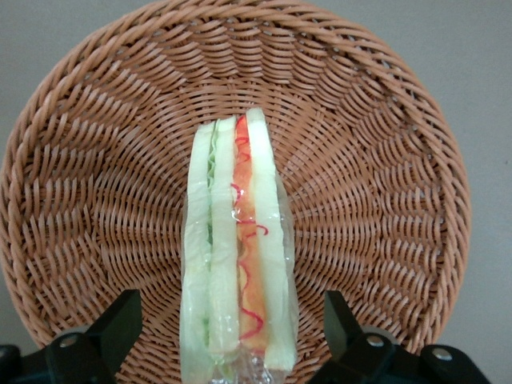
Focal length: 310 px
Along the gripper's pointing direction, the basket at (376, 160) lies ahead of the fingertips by 2.7 in.
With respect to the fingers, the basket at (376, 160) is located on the right.
